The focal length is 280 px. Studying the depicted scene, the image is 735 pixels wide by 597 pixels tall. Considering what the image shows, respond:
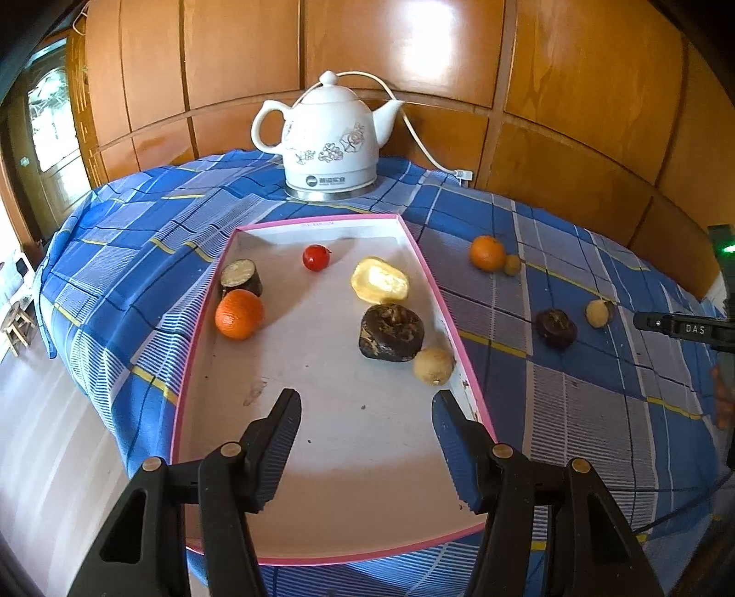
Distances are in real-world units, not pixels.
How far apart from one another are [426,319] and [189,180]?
63.0 centimetres

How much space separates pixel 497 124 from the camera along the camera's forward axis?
385 mm

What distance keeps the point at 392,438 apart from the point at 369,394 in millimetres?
35

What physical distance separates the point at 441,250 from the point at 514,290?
0.10 meters

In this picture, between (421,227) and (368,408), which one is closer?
(368,408)

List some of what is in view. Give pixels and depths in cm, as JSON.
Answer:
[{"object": "red tomato", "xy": [316, 256], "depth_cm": 26.0}, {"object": "dark lumpy fruit", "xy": [391, 331], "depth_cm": 19.5}, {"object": "pink-rimmed white tray", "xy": [455, 344], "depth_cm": 18.9}, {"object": "small tan fruit", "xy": [433, 365], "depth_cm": 18.1}, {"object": "yellow half fruit", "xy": [380, 279], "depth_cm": 22.5}, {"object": "white kettle", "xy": [329, 137], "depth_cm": 32.0}]

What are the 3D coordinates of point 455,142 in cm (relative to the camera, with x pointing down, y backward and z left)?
(-33.7, -43.8, -16.9)

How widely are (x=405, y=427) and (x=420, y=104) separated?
1.734ft

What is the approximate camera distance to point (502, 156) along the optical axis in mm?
424

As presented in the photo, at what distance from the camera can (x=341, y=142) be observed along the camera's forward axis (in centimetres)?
32.6

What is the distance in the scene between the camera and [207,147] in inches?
23.37

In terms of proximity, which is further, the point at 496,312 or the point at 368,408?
the point at 496,312

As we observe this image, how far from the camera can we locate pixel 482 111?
378 mm

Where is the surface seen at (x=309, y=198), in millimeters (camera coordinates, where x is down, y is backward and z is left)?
(-182, -388, 83)

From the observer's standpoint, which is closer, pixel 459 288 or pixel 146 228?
pixel 459 288

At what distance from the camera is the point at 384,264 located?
224 millimetres

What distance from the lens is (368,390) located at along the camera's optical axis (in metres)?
0.19

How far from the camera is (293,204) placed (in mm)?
379
